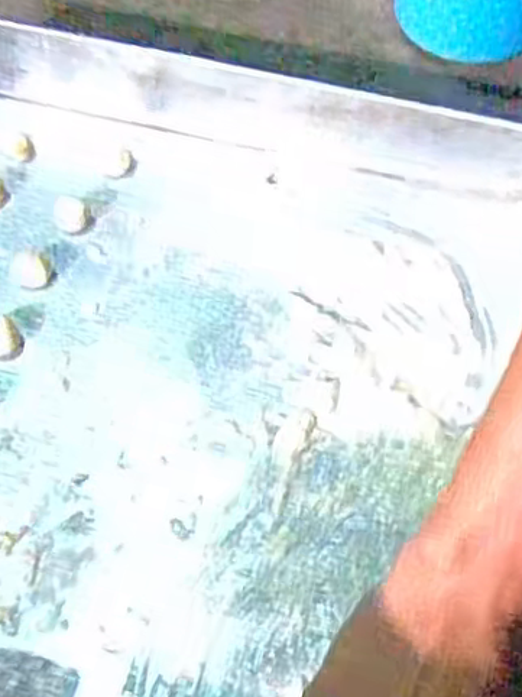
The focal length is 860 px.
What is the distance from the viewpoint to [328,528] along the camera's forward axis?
1.488ft

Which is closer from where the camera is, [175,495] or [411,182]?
[175,495]

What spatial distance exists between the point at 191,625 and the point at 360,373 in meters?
0.170

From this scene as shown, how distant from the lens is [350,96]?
0.541 meters

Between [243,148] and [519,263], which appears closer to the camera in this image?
[519,263]

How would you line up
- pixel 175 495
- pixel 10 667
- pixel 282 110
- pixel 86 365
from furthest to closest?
pixel 282 110 → pixel 86 365 → pixel 175 495 → pixel 10 667

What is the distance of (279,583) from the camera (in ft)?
1.441

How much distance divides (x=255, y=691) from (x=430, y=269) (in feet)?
0.897

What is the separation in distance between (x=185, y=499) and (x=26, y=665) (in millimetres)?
113

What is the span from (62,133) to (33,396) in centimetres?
20.1

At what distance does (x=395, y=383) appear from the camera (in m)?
0.494

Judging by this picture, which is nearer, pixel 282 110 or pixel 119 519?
pixel 119 519

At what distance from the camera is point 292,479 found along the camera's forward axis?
46.6 cm

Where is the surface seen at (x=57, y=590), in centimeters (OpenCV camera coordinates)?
(-10.4, 12.3, 44.0)

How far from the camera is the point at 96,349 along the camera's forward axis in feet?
1.694

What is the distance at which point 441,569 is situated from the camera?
1.029ft

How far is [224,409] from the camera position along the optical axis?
0.491m

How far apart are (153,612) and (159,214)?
0.258 metres

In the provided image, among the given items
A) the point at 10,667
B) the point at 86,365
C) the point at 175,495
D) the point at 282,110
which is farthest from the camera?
the point at 282,110

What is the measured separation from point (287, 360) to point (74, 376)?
0.123 metres

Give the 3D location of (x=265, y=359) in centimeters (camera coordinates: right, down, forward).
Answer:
(0.3, 0.7, 50.8)

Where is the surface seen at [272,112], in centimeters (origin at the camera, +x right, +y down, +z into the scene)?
(0.8, -15.2, 56.6)

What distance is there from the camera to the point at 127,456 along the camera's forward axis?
0.478 meters
